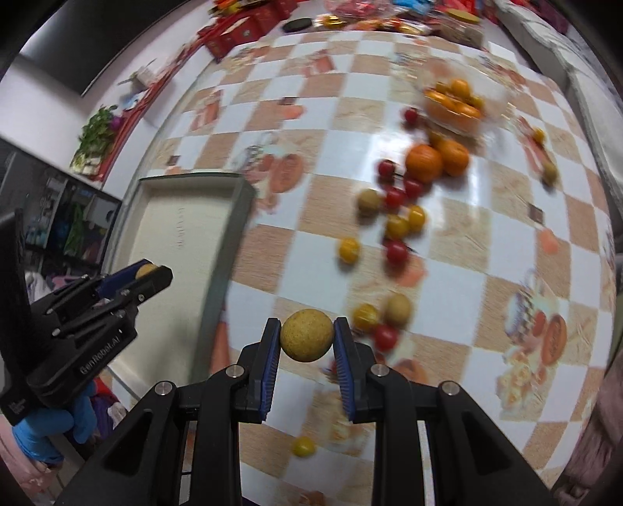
Prompt: Which of the two, pixel x=174, y=335 or pixel x=263, y=458, is further from the camera? Return JSON.
Response: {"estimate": "pixel x=174, y=335"}

Prompt: Which of the two, pixel x=222, y=379 or pixel x=432, y=263, is further from the camera? Return JSON.
Response: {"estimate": "pixel x=432, y=263"}

Prompt: Which of the two, pixel x=276, y=160 or pixel x=259, y=88, is further from the camera? Return JSON.
Response: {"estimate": "pixel x=259, y=88"}

Prompt: Depth of pixel x=467, y=102 from the viewer? Use centimeters. Return JSON.
Response: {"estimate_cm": 18.8}

Prompt: Give an estimate of the distance between pixel x=174, y=335 and pixel x=263, y=458. Use centimeters. Return JSON.
Response: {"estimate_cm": 17.4}

